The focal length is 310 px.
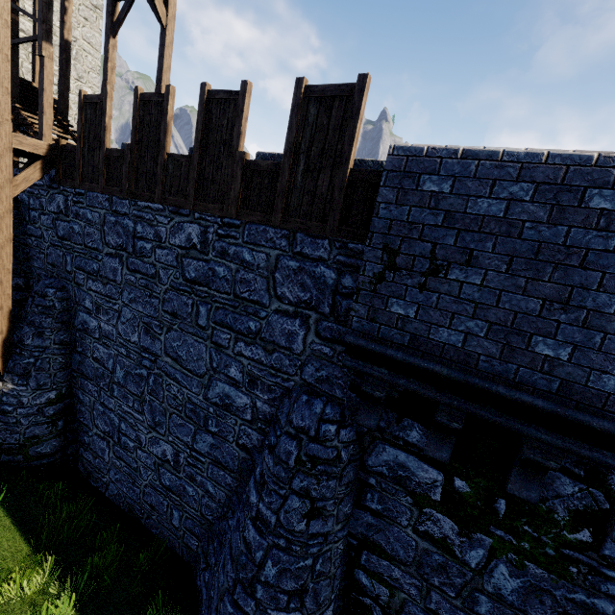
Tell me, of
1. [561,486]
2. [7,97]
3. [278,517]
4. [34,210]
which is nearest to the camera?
[561,486]

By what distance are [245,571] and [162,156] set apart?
24.3 feet

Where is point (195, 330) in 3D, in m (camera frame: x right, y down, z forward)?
(-2.30, 0.46, 6.32)

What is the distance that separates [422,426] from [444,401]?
80cm

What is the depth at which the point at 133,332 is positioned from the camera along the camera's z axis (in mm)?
7297

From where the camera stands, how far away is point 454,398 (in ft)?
12.4

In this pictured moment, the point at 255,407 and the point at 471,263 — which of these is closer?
the point at 471,263

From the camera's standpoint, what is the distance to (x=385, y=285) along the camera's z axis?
156 inches

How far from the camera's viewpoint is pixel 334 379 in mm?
4961

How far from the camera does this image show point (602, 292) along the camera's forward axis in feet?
9.80

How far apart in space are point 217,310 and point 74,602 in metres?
6.05

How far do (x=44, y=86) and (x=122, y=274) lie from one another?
7550 mm

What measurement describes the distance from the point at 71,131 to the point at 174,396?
1179 centimetres

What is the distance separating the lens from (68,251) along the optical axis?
8.25 meters

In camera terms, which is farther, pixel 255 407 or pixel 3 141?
pixel 3 141

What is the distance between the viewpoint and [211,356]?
6.18 m

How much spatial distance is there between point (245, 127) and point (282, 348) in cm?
386

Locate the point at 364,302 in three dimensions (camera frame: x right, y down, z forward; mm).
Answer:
(765, -71, 4113)

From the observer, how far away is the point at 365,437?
4.82 metres

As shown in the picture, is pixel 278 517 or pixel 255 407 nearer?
pixel 278 517

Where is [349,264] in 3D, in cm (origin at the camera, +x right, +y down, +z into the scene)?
(63, -65, 466)

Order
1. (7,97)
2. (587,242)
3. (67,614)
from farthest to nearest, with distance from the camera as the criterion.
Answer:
(7,97), (67,614), (587,242)

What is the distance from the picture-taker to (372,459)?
15.8 ft
